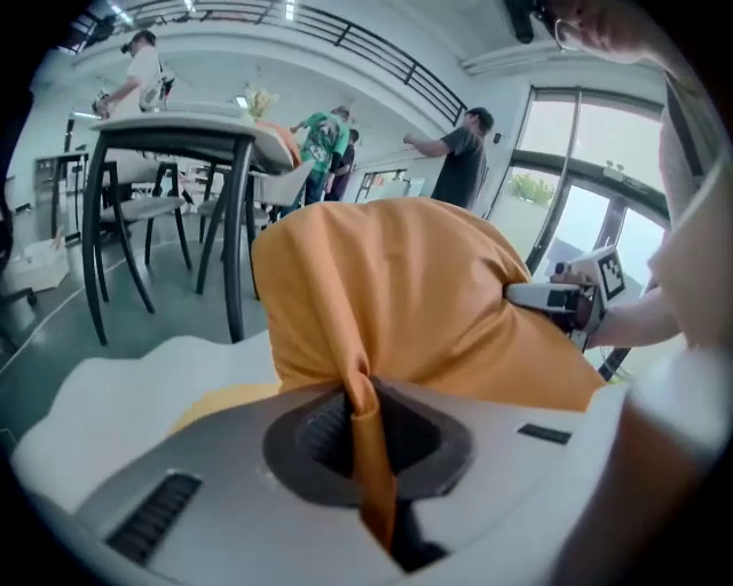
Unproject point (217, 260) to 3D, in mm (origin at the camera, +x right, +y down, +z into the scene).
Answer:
(-1066, -238, 1003)

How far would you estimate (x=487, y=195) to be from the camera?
2.12 meters

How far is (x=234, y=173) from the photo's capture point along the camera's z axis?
0.31m

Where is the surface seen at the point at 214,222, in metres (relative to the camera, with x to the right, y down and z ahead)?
(-0.648, -0.305, 0.570)

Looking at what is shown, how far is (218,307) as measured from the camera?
2.273 ft

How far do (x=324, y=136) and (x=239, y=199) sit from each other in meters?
1.72

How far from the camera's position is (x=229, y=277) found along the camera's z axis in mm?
394

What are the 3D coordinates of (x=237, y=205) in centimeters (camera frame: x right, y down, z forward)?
(-31.9, -22.0, 34.5)

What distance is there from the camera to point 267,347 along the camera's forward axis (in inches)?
16.34

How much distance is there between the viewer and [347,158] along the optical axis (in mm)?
1820

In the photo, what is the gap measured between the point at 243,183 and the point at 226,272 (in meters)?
0.24

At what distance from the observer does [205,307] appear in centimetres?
65.4

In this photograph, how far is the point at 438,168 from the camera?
2.87m

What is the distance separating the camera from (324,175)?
5.218 ft
